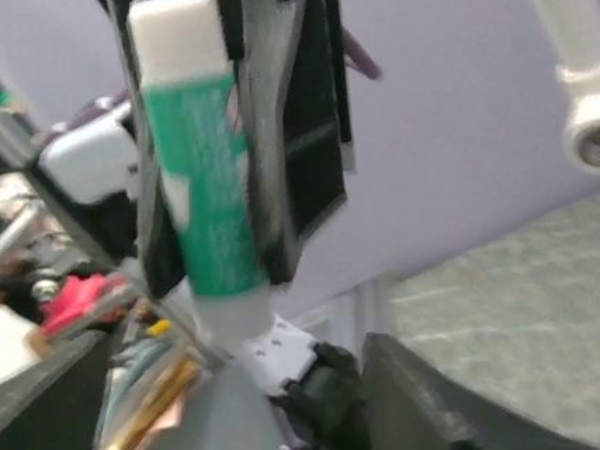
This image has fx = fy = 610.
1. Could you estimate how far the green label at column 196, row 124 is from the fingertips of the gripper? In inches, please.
2.2 inches.
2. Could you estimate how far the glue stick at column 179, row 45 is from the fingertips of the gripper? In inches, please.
2.8 inches.
